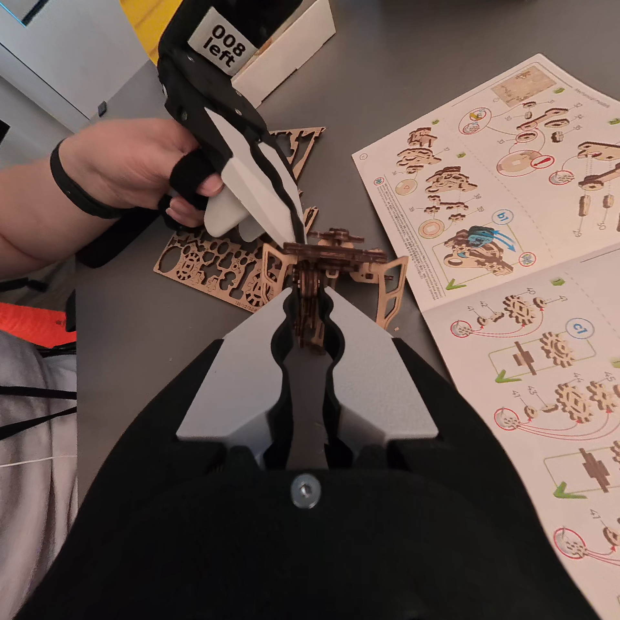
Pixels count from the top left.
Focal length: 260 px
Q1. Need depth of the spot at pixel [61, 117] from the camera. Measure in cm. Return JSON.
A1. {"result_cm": 183.0}

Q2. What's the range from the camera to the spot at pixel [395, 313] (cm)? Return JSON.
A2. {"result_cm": 15.3}

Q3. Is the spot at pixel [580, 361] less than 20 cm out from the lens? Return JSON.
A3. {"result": true}

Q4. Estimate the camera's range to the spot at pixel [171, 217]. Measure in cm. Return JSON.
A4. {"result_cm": 22.8}

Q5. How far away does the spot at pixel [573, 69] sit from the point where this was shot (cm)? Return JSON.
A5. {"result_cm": 17.0}

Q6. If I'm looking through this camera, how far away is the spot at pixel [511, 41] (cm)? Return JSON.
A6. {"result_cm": 19.5}

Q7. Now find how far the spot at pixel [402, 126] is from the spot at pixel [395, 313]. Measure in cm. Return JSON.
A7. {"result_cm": 16.4}

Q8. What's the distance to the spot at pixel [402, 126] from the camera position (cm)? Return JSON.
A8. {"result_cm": 21.1}

